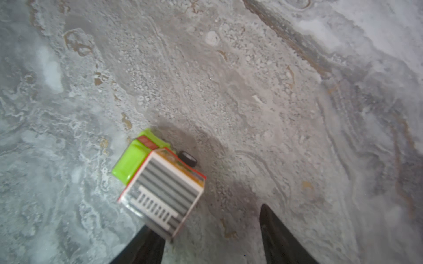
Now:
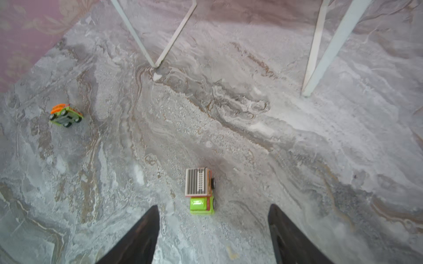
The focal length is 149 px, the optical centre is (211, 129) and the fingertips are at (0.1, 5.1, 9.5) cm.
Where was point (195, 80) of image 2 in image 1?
out of view
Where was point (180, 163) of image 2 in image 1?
[147, 64]
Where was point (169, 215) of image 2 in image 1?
[118, 159]
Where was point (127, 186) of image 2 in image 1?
[22, 89]
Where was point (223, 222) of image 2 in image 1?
[221, 184]
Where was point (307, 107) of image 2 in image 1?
[406, 12]
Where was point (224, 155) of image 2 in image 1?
[240, 68]
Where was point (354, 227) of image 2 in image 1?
[413, 213]
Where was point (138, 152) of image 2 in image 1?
[46, 19]
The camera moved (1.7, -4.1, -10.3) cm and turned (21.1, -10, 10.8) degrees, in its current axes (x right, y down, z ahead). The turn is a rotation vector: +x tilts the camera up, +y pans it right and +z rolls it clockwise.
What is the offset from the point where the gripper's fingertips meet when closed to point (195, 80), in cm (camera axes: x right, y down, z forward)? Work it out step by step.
Same point in image 1: out of view, so can't triangulate
Depth ≈ 28.0 cm
Right of the camera ≈ -3.1 cm
Down from the camera ≈ -8.7 cm
Offset = (right, down, depth) - fingertips = (-3.1, -8.7, 28.0) - (0.1, 5.1, 9.5) = (-3.2, -13.8, 18.5) cm
Between the fingers? no
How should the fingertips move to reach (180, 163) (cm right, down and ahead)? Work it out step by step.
Same point in image 1: (147, 64)
Lens distortion: small, but non-square pixels can throw off triangulation
Depth ≈ 22.2 cm
Right of the camera ≈ -4.7 cm
Down from the camera ≈ 4.7 cm
Offset = (right, down, depth) - fingertips = (-4.7, 4.7, 22.2) - (0.1, 5.1, 9.5) = (-4.8, -0.4, 12.7) cm
Between the fingers? no
